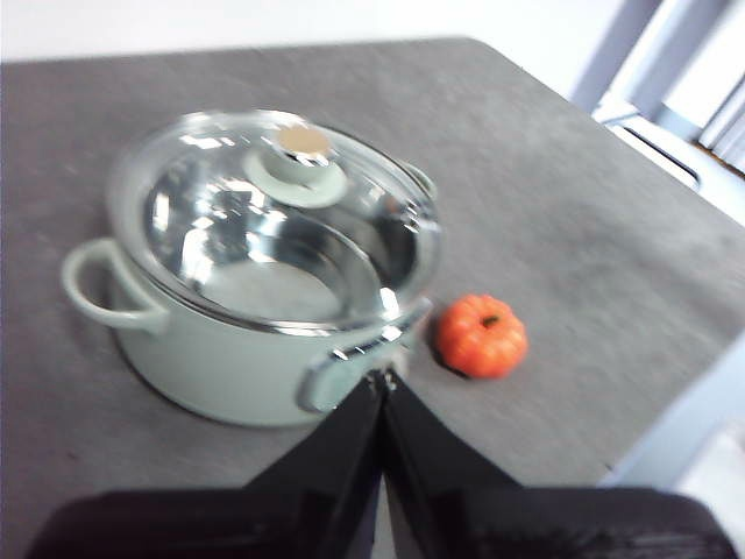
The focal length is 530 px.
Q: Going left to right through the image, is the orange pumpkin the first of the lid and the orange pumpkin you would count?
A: no
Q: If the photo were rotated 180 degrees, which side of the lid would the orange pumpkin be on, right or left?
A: left
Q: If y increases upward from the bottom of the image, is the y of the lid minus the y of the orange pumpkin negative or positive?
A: positive
